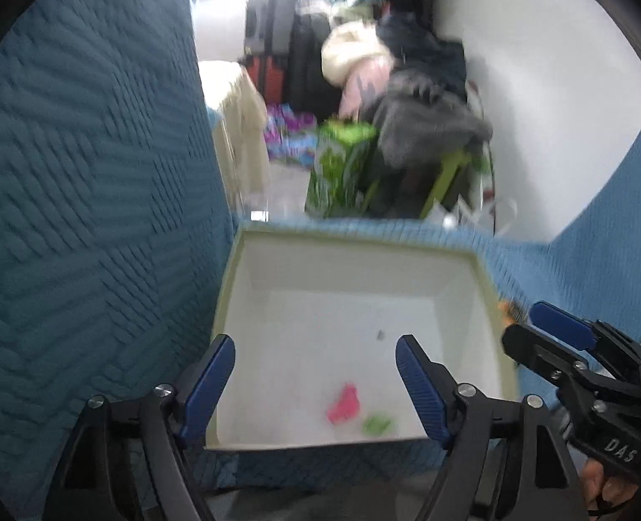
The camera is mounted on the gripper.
The spot at pixel (240, 200) is at a depth of 54 cm.
The real-world distance between the spot at pixel (125, 353) and the spot at pixel (161, 220) is approximately 10 cm.
The z-distance from the camera to the spot at pixel (409, 116) is 63 cm.
The spot at pixel (161, 220) sits 16 cm from the camera.
When the spot at pixel (378, 128) and the spot at pixel (125, 353) are compared by camera distance, the farther is the spot at pixel (378, 128).
